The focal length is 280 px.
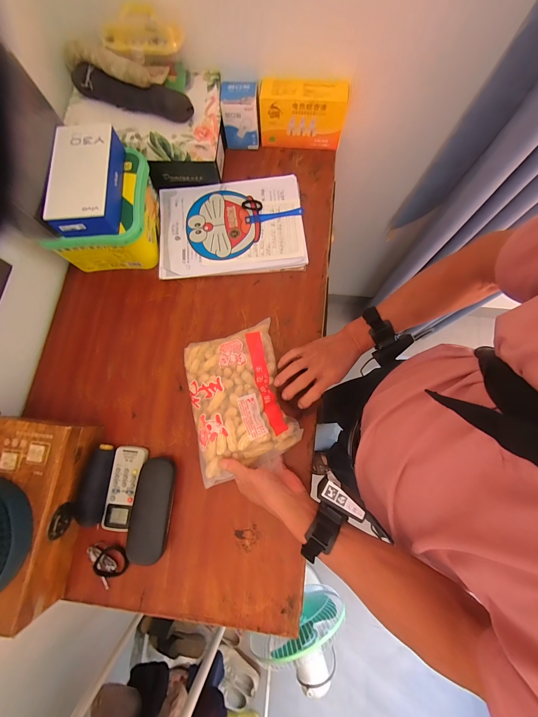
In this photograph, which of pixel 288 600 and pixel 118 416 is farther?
pixel 118 416

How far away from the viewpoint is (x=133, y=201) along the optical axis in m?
0.487

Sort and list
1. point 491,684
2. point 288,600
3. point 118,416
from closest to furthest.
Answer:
1. point 491,684
2. point 288,600
3. point 118,416

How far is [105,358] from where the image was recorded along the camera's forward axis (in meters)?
0.541

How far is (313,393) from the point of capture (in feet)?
1.457

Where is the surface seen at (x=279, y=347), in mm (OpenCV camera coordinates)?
(19, -20, 525)

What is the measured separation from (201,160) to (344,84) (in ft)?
1.049

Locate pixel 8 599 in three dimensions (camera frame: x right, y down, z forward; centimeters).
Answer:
(-35.3, 32.8, 37.4)

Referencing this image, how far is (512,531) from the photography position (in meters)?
0.195

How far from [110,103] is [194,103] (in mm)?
164

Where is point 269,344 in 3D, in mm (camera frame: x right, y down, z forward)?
(1, -26, 500)

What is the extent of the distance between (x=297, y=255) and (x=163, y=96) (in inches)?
14.23

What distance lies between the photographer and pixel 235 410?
450mm

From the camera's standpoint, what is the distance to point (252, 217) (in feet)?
1.905

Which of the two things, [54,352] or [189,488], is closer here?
[189,488]

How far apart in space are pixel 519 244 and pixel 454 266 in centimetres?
9.4

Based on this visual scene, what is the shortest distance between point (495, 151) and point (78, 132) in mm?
744

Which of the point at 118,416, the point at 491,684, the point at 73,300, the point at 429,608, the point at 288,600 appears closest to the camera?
the point at 491,684

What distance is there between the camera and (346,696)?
3.729 ft

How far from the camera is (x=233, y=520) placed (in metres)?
0.463

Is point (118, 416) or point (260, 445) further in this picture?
point (118, 416)

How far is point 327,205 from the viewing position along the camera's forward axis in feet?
1.962

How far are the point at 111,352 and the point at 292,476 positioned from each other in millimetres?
414
